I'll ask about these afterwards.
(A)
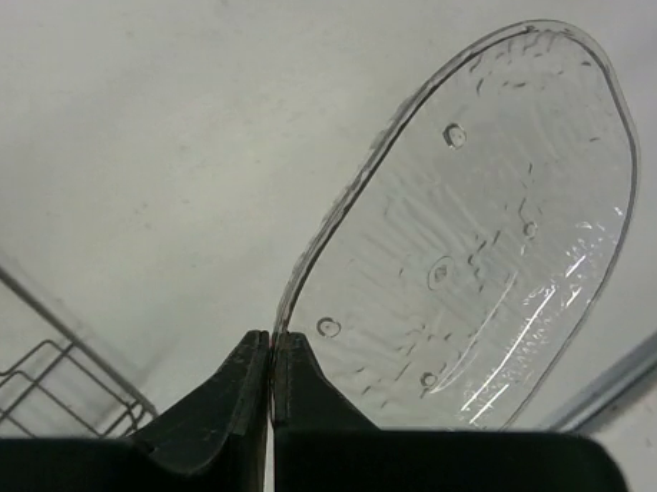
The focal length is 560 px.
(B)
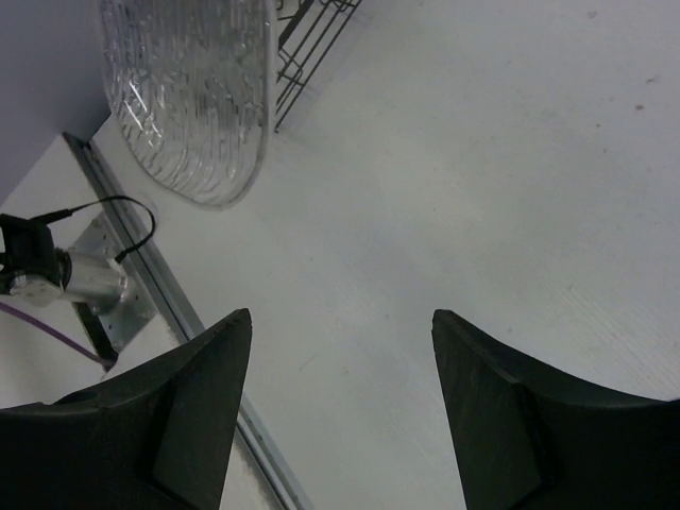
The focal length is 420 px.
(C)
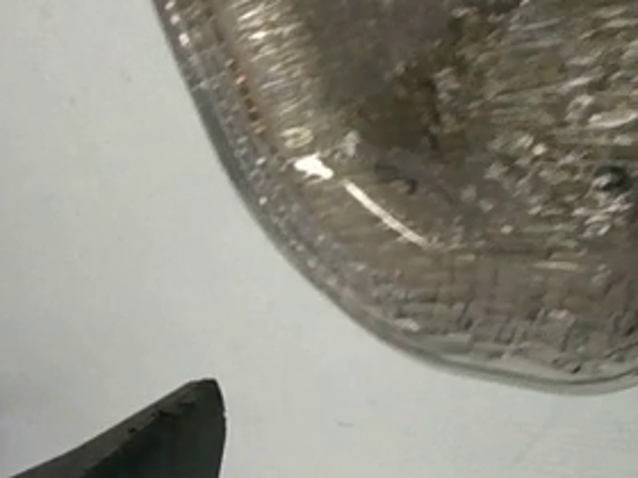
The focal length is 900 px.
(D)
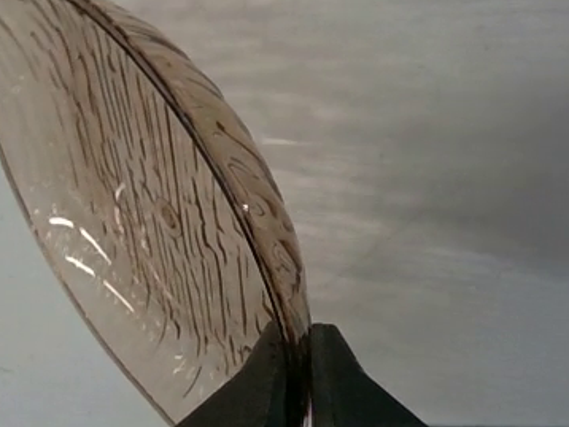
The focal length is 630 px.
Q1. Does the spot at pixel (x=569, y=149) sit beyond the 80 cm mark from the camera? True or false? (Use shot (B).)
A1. False

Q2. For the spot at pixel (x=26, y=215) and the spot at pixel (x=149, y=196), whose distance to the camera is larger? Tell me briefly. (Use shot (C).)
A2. The spot at pixel (x=26, y=215), I'd say.

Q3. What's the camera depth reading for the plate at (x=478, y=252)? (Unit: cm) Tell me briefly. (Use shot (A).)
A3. Roughly 18.0 cm.

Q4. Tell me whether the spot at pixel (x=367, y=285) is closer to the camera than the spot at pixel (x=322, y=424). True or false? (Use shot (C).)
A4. True

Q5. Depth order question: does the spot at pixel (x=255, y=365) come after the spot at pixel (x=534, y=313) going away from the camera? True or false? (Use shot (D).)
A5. False

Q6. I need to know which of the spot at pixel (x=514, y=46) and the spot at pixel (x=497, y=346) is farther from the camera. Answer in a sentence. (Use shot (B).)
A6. It's the spot at pixel (x=514, y=46).

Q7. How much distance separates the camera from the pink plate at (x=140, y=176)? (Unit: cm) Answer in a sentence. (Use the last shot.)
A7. The camera is 16.4 cm from the pink plate at (x=140, y=176).

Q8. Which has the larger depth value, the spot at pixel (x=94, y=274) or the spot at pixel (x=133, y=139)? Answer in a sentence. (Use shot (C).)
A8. The spot at pixel (x=94, y=274) lies farther out.

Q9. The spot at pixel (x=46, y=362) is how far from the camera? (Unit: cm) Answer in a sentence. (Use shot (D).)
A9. Its depth is about 27.6 cm.

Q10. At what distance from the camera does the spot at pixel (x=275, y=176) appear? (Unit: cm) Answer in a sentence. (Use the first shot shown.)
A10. The spot at pixel (x=275, y=176) sits about 44.1 cm away.

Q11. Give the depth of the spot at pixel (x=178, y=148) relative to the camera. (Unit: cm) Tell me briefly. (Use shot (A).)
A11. Roughly 42.3 cm from the viewpoint.

